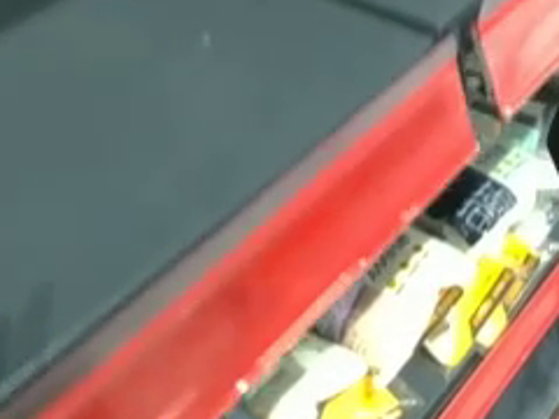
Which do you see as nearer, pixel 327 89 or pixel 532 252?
pixel 327 89

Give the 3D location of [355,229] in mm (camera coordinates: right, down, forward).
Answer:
(25, 6, 273)

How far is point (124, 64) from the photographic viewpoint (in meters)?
0.300

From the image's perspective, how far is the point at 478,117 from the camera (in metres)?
0.326

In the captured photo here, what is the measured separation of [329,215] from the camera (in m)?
0.263

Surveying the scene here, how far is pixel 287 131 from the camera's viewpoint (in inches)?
10.52

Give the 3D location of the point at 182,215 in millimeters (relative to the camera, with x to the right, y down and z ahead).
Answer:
(-31, 2, 242)

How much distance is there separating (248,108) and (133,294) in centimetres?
8.8

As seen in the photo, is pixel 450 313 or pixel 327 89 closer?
pixel 327 89

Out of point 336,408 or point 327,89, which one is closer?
point 327,89

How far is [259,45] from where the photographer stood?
1.003 feet

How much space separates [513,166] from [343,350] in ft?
0.770

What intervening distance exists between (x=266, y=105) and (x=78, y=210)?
0.079 meters

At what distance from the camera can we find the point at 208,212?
24.1cm

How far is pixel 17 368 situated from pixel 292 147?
0.369ft

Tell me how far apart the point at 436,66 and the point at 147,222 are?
0.425 feet

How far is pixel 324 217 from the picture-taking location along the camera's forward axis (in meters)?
0.261

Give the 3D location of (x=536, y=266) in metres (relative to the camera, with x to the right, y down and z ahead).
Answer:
(0.232, 0.050, 0.736)

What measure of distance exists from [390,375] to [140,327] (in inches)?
19.02

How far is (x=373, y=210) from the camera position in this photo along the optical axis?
27.9 cm

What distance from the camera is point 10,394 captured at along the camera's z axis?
20.2 cm
